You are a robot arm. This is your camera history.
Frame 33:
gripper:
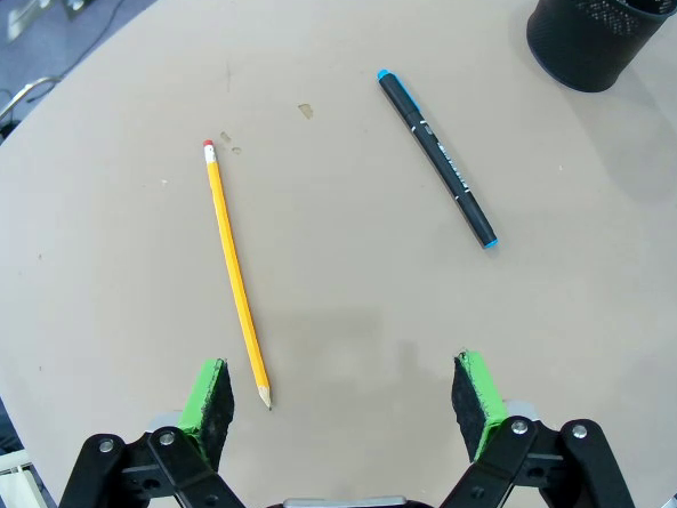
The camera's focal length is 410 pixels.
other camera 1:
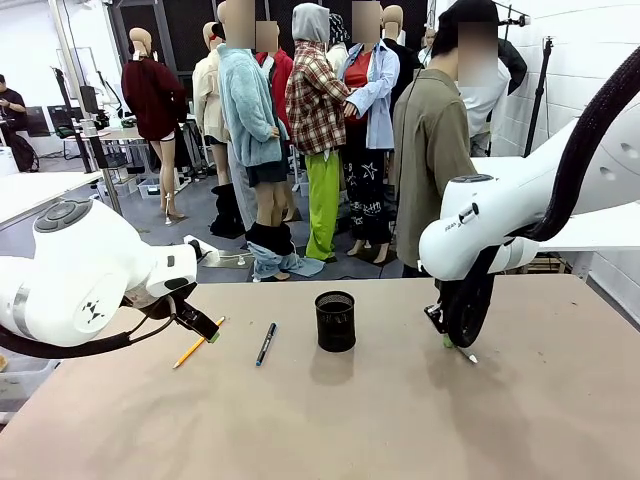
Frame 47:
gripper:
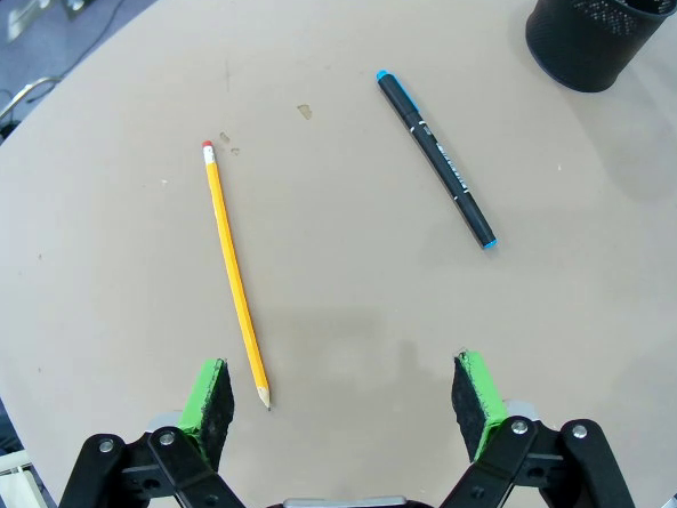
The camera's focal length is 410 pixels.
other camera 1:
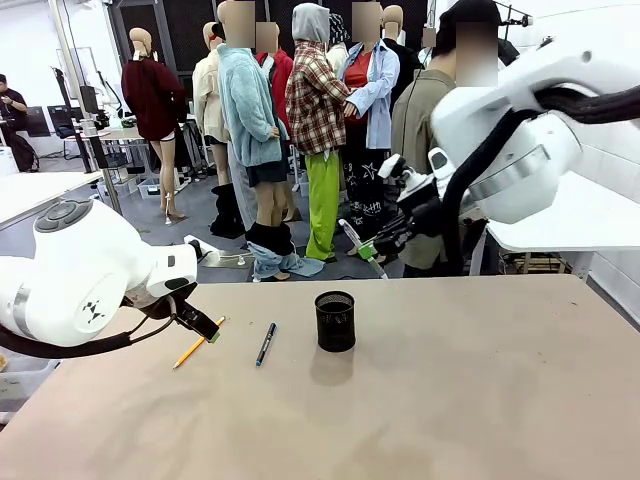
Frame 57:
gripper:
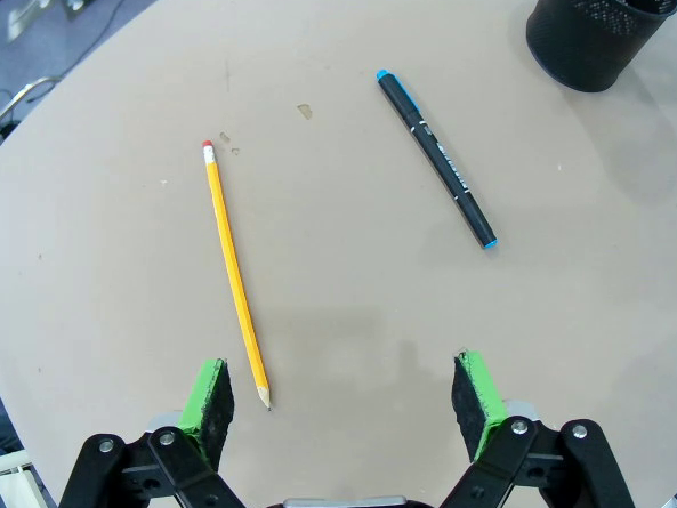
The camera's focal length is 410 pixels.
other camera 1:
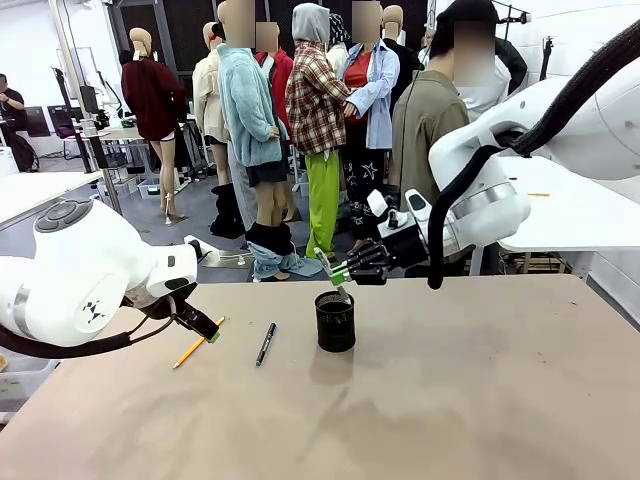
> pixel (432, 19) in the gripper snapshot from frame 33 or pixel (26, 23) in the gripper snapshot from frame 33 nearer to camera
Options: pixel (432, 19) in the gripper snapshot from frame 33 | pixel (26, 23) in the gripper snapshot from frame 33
pixel (432, 19) in the gripper snapshot from frame 33
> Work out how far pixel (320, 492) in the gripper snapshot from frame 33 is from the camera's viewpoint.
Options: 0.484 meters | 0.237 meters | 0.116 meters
0.237 meters
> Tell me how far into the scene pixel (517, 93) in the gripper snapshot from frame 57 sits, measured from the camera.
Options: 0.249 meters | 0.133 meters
0.249 meters
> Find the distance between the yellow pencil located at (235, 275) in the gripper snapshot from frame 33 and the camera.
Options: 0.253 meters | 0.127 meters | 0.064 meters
0.253 meters
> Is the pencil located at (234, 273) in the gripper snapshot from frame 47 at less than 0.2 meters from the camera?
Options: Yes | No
No
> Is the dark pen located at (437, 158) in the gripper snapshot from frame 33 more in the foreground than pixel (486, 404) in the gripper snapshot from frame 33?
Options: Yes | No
No
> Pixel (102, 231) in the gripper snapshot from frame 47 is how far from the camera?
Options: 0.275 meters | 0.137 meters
0.275 meters
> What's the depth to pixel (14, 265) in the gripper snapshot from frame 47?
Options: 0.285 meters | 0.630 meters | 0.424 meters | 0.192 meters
0.285 meters
